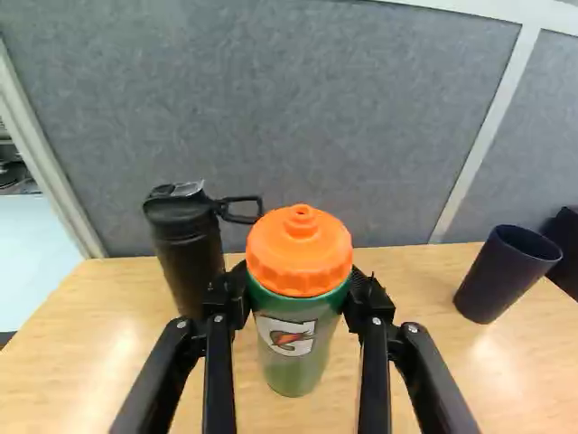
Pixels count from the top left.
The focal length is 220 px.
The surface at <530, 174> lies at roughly 520 millimetres from the camera.
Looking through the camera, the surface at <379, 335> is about 113 millimetres away.
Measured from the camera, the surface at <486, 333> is 376 millimetres away.
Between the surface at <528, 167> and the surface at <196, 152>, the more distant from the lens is the surface at <528, 167>.
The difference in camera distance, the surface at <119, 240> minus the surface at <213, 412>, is 426 millimetres.
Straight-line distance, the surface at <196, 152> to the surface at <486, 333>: 630 millimetres.
